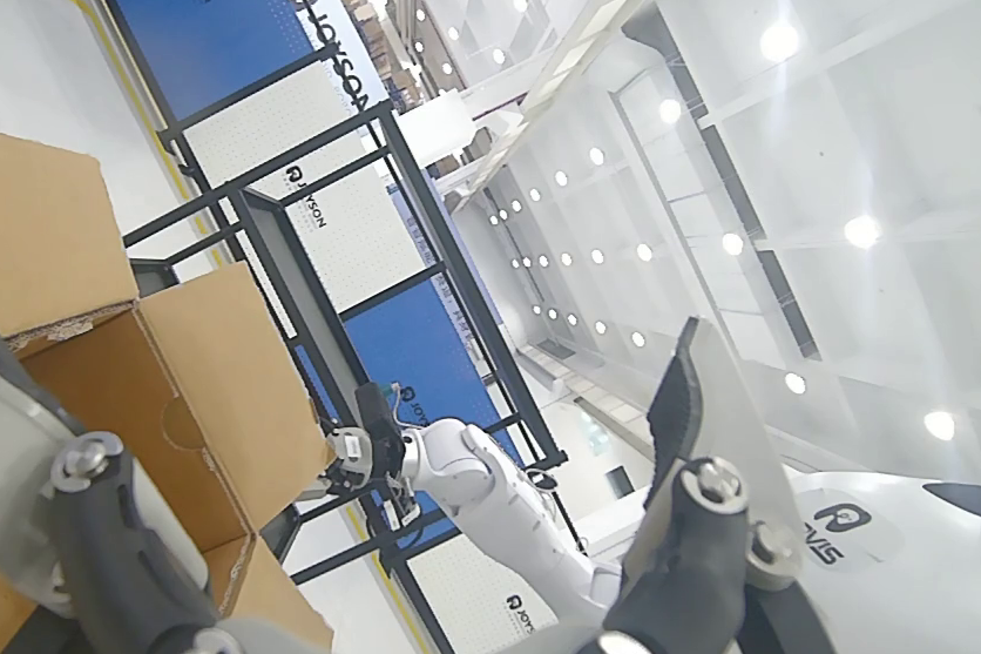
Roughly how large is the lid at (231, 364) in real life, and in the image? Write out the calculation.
Physical size ≈ 22.3 cm
Edge pixels: (190, 282), (297, 494)
Size in the image = √((297 − 190)² + (494 − 282)²) = 237 px
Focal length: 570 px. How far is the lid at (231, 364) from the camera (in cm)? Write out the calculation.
Distance = focal length × physical size ÷ size in the image = 570 × 22.3 ÷ 237 = 53.6 cm
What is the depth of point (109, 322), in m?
0.459
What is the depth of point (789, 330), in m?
6.066
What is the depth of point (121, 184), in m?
2.437
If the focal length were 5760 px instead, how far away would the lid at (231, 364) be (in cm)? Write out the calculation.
Distance = focal length × physical size ÷ size in the image = 5760 × 22.3 ÷ 237 = 542.0 cm
